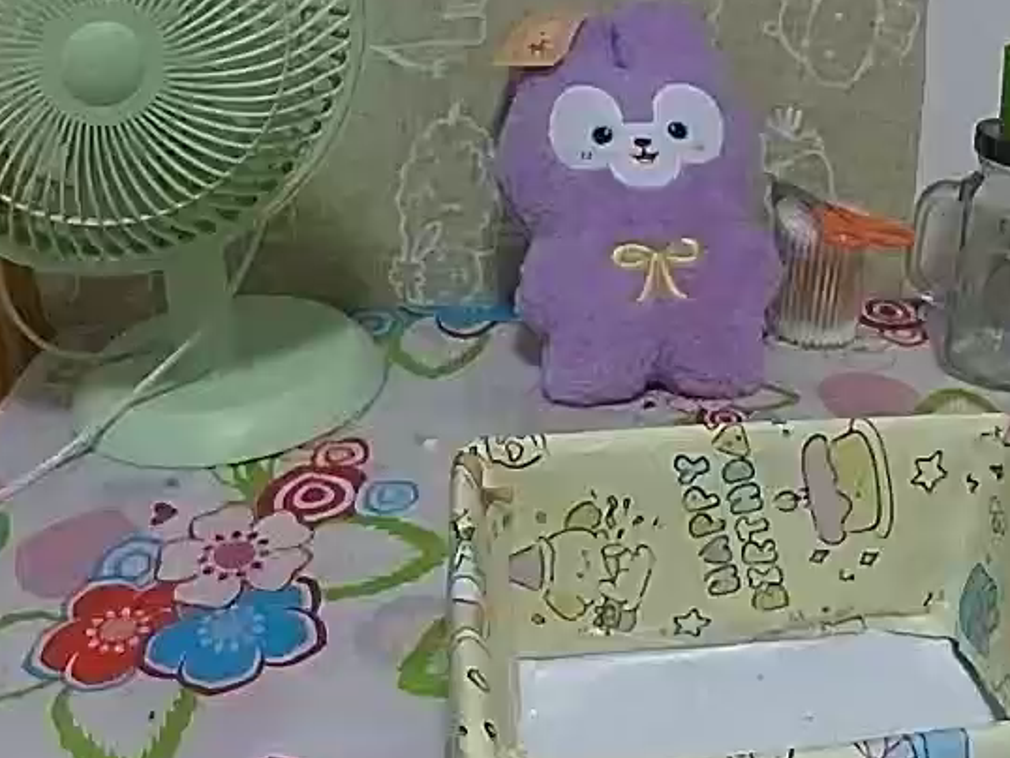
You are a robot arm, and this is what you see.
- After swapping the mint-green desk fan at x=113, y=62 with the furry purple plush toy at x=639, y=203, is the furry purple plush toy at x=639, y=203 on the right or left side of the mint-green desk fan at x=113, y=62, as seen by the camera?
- Left.
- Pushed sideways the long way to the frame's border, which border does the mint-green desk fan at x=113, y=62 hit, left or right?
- Right.
